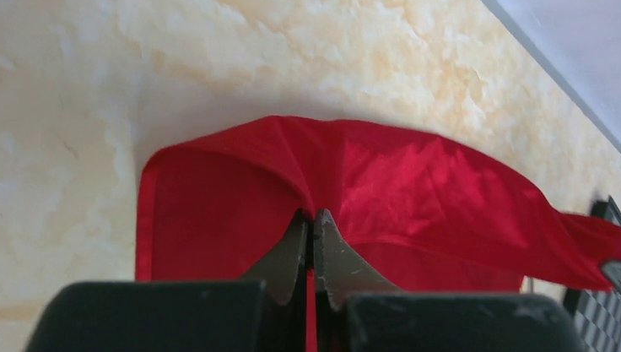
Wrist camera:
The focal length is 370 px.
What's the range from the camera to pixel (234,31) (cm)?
21.9 cm.
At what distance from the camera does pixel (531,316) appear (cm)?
3.1 cm.
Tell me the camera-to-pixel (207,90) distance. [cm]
21.4 cm.
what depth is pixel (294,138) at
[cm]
20.8 cm.
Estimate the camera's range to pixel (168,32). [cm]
19.8 cm.
